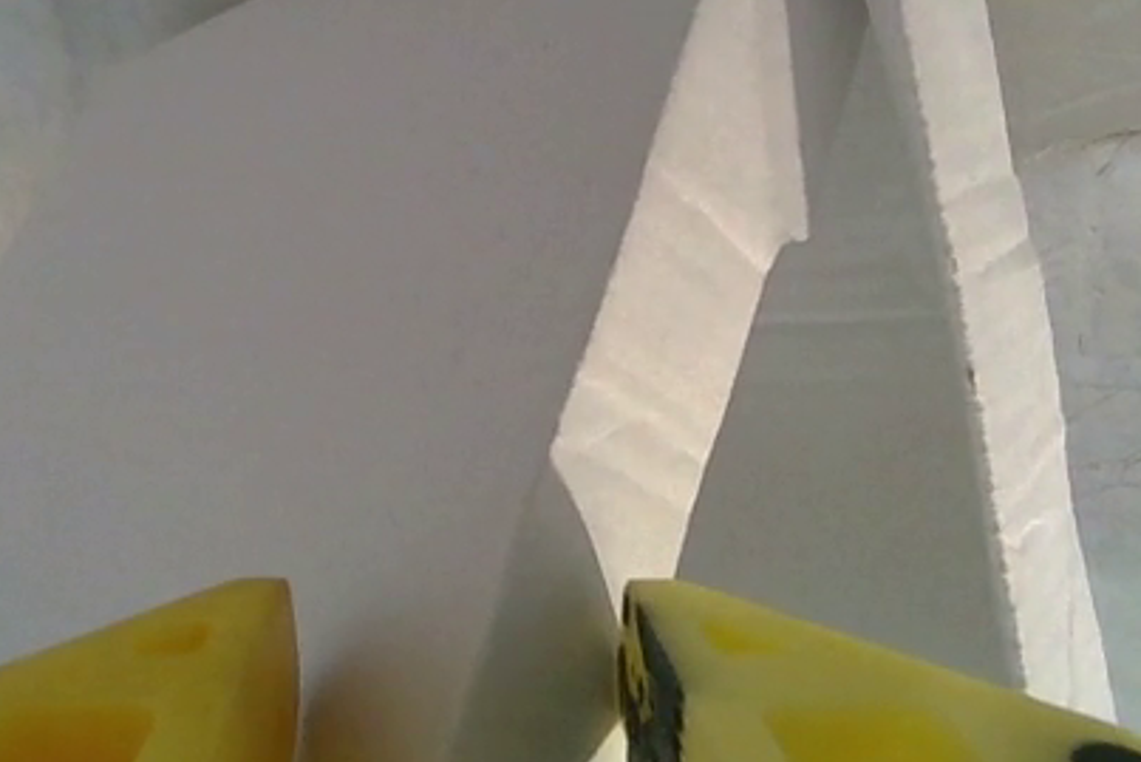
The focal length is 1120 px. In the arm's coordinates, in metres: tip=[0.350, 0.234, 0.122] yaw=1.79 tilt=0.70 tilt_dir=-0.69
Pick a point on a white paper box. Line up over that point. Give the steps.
White paper box: pixel (372, 310)
Spot straight below the gripper: (454, 636)
Error right in the picture ≈ -0.032 m
Error up in the picture ≈ -0.014 m (as if seen from straight overhead; perspective puts the point's pixel above the landing spot)
Picture right, in the arm's axes = (cos(yaw), sin(yaw)) = (cos(1.79), sin(1.79)) = (-0.217, 0.976)
Picture up, in the arm's axes = (-sin(yaw), cos(yaw)) = (-0.976, -0.217)
Move = error right × picture right + error up × picture up = -0.032 × (-0.217, 0.976) + (-0.014) × (-0.976, -0.217) = (0.021, -0.028) m
Target = tip + move = (0.350, 0.234) + (0.021, -0.028) = (0.371, 0.206) m
Length of the move = √(0.021² + (-0.028)²) = 0.035 m
Already lined up (within 0.02 m)? 0.035 ≥ 0.02, so no
